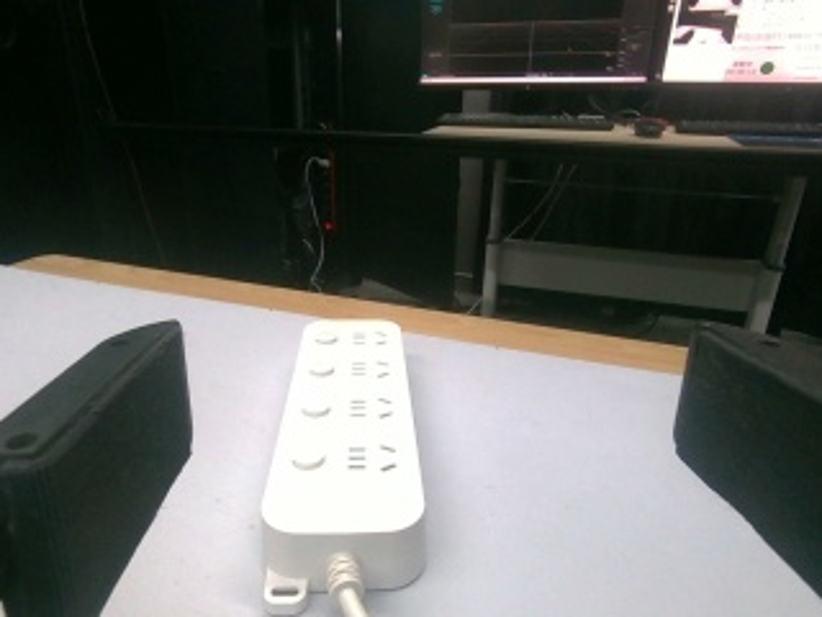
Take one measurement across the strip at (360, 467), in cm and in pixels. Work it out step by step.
True span: about 6.7 cm
Edge pixels: (271, 467), (419, 467)
Span in the image = 419 - 271 = 148 px
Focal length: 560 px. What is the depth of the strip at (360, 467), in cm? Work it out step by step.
Distance = focal length * true span / span in the image = 560 * 6.7 / 148 = 25.4 cm
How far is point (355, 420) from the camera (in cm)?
28.7
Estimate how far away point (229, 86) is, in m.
1.619
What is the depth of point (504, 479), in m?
0.292
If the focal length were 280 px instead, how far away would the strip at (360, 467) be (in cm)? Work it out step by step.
Distance = focal length * true span / span in the image = 280 * 6.7 / 148 = 12.7 cm
